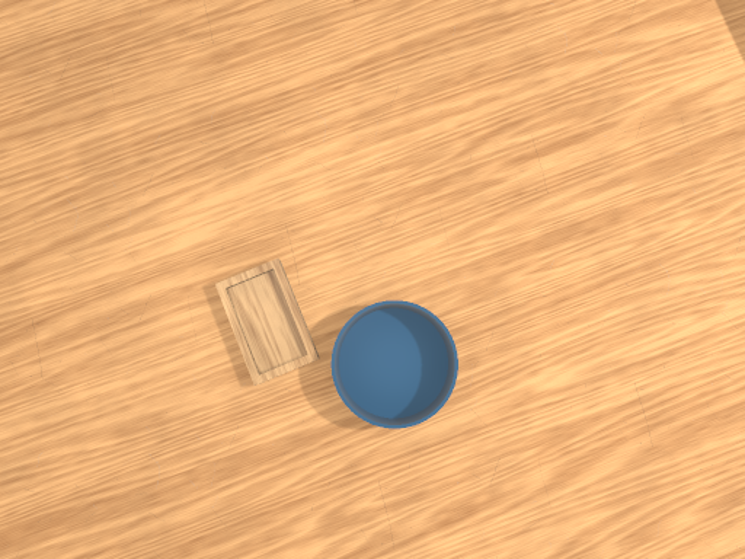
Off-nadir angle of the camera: 6 deg
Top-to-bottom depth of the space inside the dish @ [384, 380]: 3.0 cm
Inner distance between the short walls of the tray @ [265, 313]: 8.8 cm
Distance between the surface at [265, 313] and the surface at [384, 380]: 13.1 cm
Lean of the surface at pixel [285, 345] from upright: 90 deg
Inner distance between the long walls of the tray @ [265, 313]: 4.9 cm
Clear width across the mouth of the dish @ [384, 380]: 10.9 cm
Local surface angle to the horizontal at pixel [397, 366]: 0 deg
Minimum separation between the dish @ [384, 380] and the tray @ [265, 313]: 1.4 cm
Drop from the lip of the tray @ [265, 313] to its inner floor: 0.8 cm
